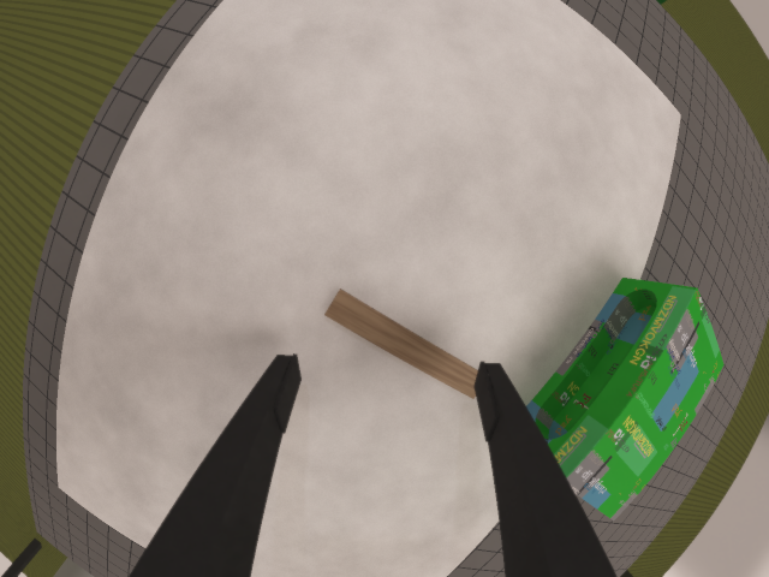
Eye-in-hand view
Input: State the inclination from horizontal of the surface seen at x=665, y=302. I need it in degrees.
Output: 90
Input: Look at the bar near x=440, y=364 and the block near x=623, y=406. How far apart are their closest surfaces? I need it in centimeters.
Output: 3.5
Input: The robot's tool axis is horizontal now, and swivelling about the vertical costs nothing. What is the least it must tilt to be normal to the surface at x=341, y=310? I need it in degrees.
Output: 90
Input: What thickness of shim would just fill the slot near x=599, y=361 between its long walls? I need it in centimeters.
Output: 3.1
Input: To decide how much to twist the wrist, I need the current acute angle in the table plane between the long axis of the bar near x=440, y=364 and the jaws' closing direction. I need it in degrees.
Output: 30
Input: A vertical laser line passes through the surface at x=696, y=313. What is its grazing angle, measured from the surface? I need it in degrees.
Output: 90
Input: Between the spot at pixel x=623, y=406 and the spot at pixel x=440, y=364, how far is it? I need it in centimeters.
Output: 9.7
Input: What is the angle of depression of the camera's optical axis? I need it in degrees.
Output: 81
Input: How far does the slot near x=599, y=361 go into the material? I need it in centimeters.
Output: 1.6
